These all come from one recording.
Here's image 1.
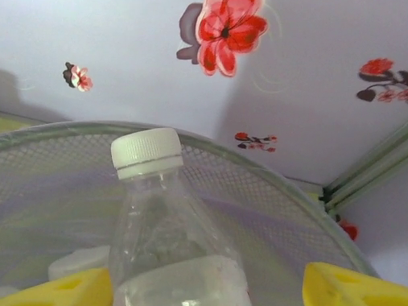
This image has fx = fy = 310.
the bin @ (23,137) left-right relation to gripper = left
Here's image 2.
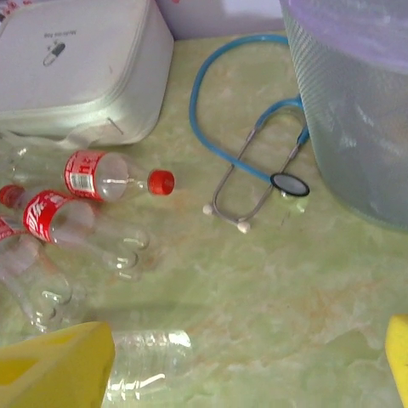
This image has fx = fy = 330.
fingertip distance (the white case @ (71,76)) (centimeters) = 43.7
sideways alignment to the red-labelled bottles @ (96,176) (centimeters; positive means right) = -17.2
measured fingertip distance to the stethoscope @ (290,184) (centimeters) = 28.0
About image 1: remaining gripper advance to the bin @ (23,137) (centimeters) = 7.2
